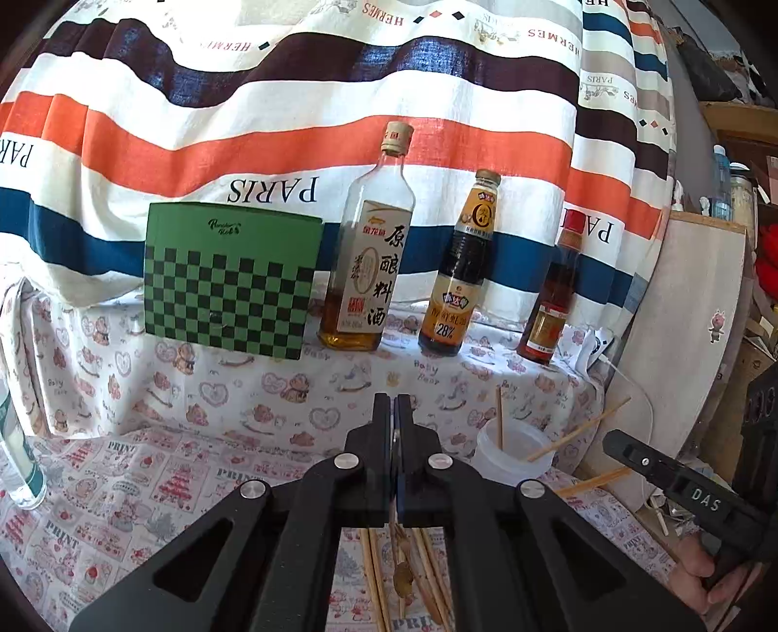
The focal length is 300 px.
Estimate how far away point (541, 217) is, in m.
0.309
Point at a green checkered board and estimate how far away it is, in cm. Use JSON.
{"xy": [231, 301], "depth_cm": 24.4}
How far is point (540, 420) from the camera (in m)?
0.430
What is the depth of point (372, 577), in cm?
19.8
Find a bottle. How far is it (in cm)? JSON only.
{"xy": [455, 295], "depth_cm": 35.8}
